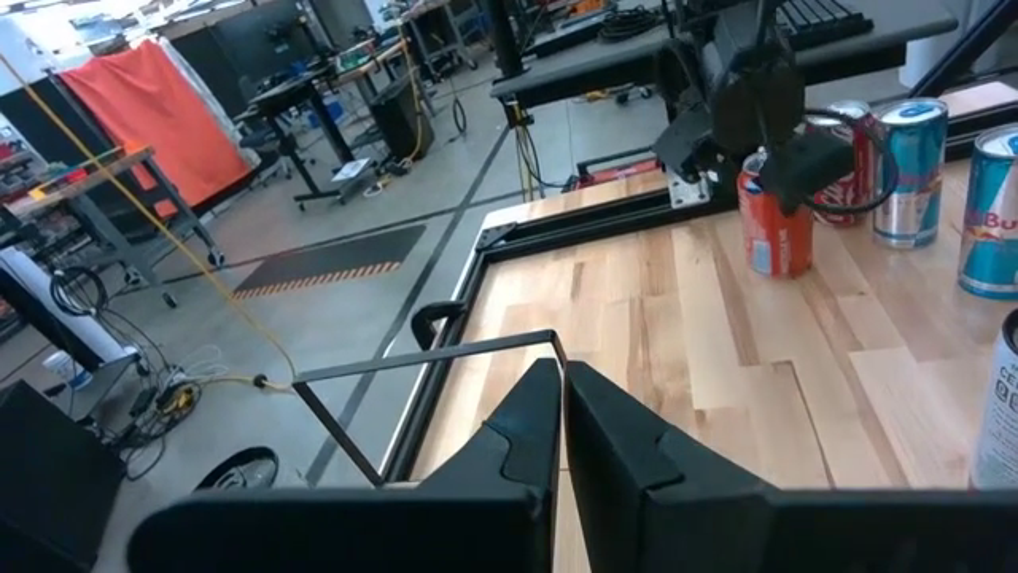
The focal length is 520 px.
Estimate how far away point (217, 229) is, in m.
5.127
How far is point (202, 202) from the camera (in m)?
4.895
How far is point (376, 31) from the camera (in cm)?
493.1
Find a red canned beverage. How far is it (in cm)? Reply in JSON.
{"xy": [780, 236], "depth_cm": 50.9}
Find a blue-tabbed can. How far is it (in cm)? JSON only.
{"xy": [913, 118], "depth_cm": 44.9}
